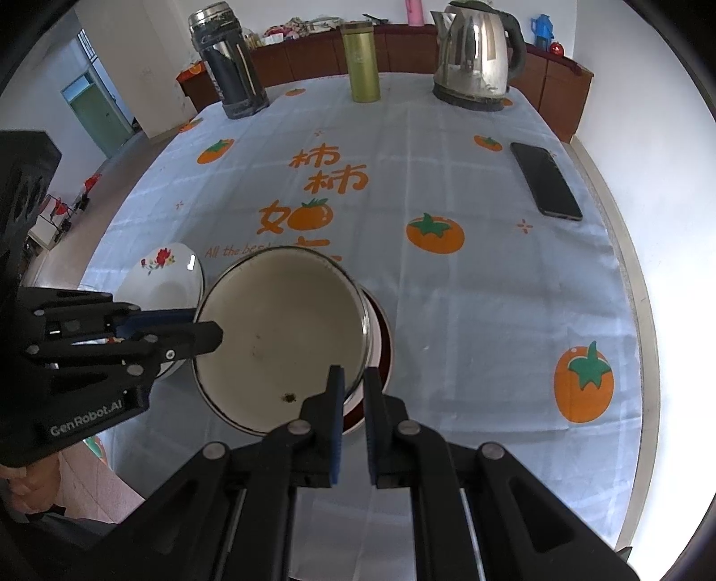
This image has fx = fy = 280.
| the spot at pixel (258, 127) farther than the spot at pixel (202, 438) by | 24.6 cm |
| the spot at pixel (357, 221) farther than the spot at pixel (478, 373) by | 9.0 cm |
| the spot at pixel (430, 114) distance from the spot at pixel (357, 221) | 30.8 cm |
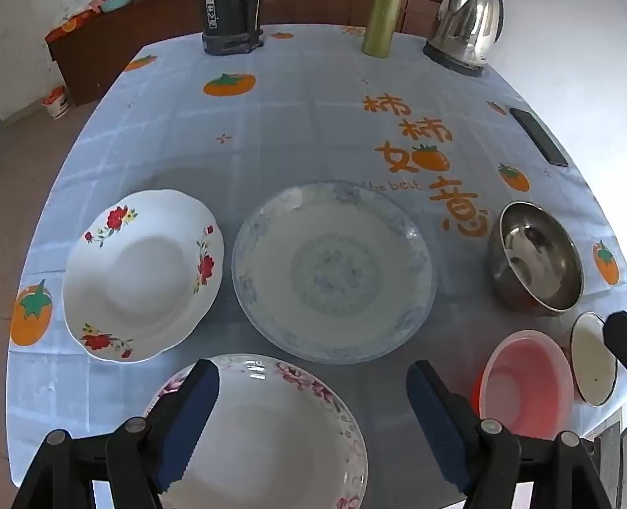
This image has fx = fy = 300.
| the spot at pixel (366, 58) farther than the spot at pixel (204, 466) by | 34.7 cm |
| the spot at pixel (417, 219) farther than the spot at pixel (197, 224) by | 4.2 cm |
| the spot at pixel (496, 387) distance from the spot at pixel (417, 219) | 19.6 cm |
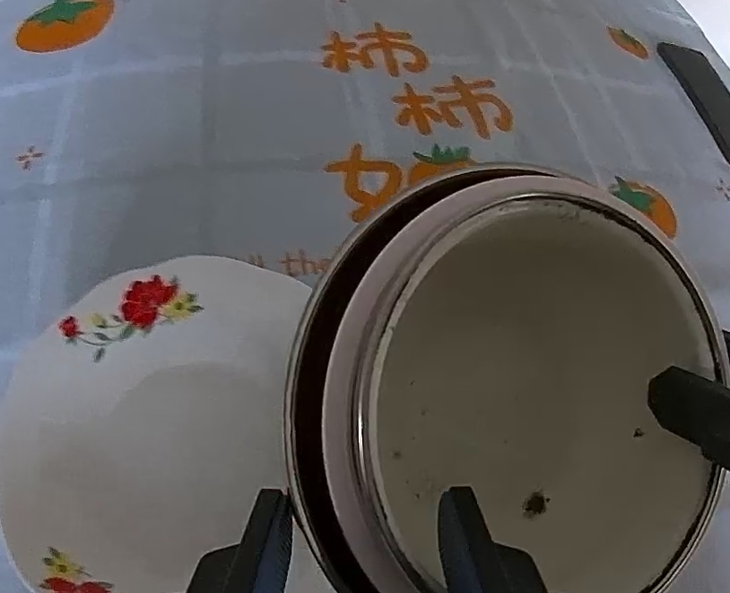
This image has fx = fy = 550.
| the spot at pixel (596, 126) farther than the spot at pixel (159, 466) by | 16.6 cm |
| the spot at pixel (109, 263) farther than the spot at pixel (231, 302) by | 4.0 cm |
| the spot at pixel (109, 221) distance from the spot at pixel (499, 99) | 28.4 cm |
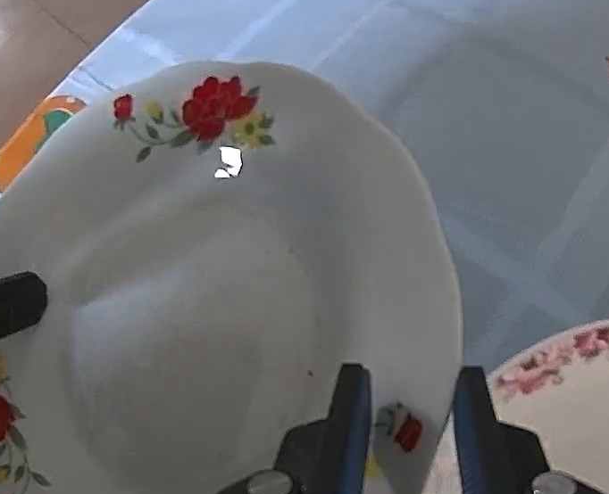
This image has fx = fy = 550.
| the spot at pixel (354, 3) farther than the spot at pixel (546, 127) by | 6.2 cm |
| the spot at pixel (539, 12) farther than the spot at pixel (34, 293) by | 9.4 cm |
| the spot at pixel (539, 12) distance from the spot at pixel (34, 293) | 29.0 cm |
